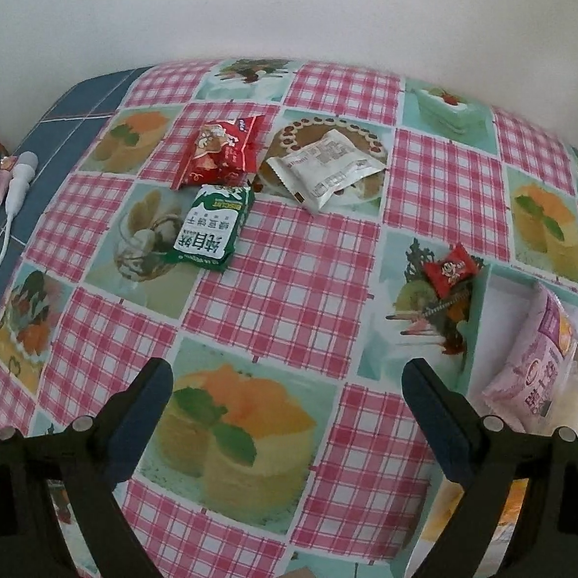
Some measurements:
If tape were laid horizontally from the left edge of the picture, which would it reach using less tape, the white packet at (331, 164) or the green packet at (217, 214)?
the green packet

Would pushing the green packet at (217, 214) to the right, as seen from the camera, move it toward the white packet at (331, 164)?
yes

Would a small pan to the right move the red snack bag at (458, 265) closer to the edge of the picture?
no

